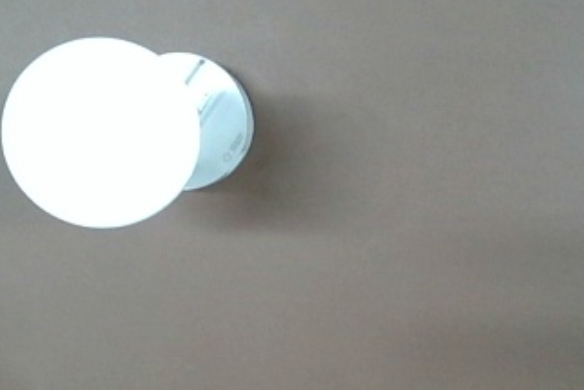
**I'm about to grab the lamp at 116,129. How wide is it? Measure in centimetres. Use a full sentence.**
The lamp at 116,129 measures 10.8 centimetres across.

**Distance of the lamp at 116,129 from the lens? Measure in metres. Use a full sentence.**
Measured from the camera, the lamp at 116,129 is 0.417 metres away.

